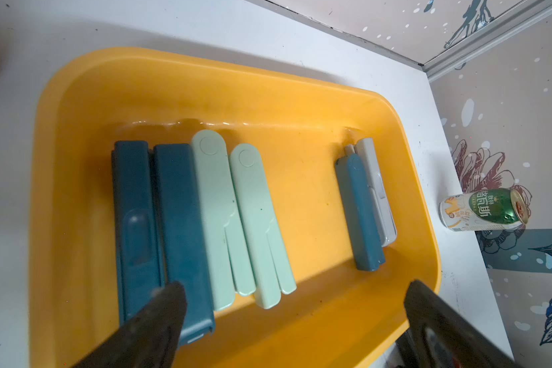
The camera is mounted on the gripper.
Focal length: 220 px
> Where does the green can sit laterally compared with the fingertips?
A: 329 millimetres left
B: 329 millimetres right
B
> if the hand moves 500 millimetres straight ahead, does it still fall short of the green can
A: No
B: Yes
A
